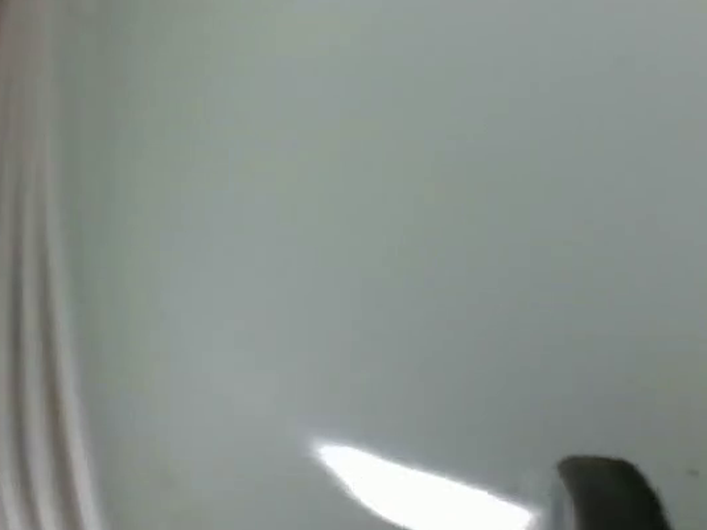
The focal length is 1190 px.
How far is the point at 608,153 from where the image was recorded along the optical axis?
30.7 centimetres

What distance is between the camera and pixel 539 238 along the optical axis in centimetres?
29.8

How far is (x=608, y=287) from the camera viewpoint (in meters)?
0.305

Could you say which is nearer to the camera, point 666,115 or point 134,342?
point 134,342

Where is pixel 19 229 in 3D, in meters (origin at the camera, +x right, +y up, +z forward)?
(-0.063, 0.007, 0.222)

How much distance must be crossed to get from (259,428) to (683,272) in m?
0.129

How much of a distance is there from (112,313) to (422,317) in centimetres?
8.2

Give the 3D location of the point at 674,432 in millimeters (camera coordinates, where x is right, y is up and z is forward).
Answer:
(81, -42, 305)

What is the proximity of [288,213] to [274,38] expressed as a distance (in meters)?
0.039

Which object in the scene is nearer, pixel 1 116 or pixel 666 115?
pixel 1 116

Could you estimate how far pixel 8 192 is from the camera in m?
0.226

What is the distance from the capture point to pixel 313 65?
10.60 inches

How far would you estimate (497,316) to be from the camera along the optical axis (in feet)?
0.953

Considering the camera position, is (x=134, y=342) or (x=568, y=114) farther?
(x=568, y=114)

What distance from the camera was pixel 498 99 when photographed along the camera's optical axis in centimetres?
29.3

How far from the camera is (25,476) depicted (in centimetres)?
22.2

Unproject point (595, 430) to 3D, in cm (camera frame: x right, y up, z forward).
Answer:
(6.0, -4.1, 29.7)

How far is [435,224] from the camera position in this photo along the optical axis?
28.4 centimetres

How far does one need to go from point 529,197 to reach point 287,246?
0.222 ft

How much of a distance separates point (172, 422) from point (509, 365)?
3.68 inches

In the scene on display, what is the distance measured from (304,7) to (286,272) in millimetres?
60
